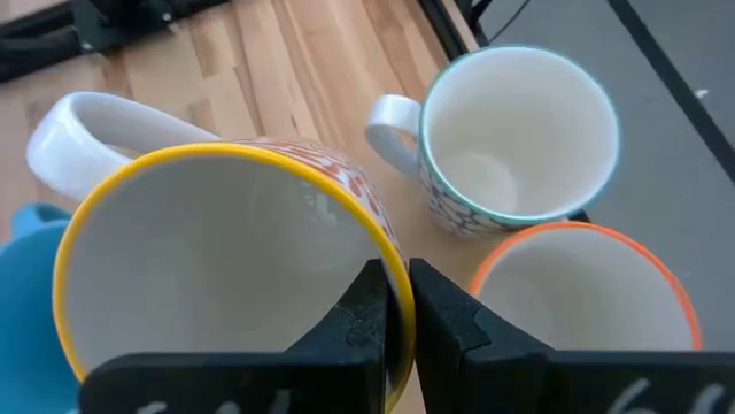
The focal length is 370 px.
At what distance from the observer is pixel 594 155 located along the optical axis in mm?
168

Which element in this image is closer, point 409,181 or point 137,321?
point 137,321

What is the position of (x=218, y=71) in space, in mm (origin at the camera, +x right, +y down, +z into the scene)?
(-199, -183, 500)

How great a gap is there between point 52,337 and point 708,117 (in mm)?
1775

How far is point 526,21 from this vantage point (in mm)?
1427

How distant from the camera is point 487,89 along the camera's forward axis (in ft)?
0.639

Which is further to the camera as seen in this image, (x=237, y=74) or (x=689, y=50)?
(x=689, y=50)

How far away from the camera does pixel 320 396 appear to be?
1.43 inches

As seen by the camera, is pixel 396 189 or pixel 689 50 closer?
pixel 396 189

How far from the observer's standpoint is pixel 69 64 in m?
0.517

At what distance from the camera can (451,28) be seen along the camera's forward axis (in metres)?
0.486

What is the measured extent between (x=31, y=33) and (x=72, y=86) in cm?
9.2

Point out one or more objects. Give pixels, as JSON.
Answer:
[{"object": "orange-rimmed mug", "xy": [586, 300]}, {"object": "yellow-rimmed mug", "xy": [219, 253]}, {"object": "teal-rimmed patterned mug", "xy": [517, 128]}]

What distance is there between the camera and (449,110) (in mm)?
197

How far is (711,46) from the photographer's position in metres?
1.359

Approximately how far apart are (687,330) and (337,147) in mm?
373

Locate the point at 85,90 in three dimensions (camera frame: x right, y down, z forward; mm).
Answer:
(-383, -160, 504)

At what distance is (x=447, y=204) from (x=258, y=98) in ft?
1.260
